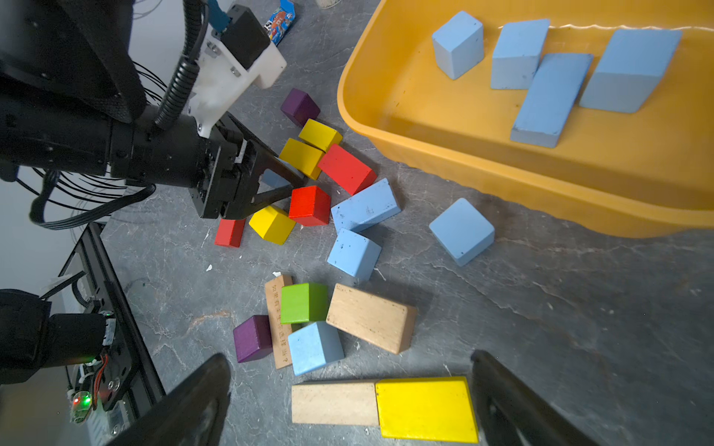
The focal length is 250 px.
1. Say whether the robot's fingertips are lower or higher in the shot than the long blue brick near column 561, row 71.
lower
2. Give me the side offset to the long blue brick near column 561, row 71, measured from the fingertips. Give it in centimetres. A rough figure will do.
right: 15 cm
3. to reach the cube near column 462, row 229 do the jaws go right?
yes
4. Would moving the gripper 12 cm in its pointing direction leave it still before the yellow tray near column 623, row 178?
no
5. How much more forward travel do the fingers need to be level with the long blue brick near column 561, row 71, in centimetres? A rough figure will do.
about 14 cm
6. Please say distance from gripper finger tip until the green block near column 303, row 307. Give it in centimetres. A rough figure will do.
about 12 cm
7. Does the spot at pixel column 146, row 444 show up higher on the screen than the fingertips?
no
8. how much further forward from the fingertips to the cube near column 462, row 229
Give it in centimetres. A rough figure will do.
about 8 cm
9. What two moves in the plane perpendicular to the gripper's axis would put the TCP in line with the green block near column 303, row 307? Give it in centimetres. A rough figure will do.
left: 4 cm; down: 6 cm
